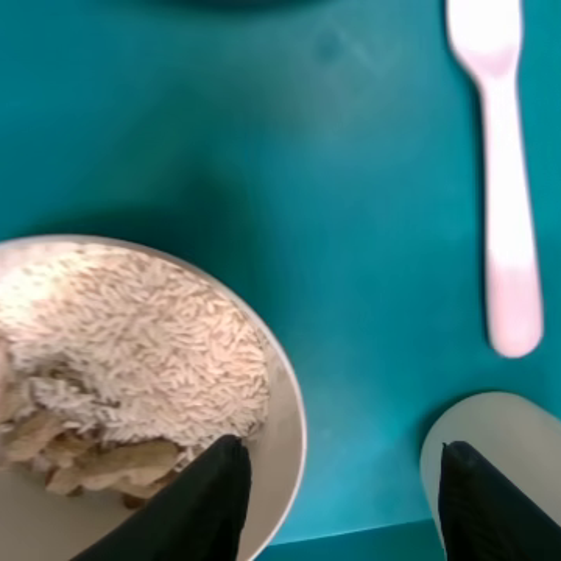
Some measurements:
(1) Was the camera aimed too far left to have the white fork at column 519, row 287 centred?
Solution: yes
(2) On which side should I place a label so it sits over the white fork at column 519, row 287, left or right?
Solution: right
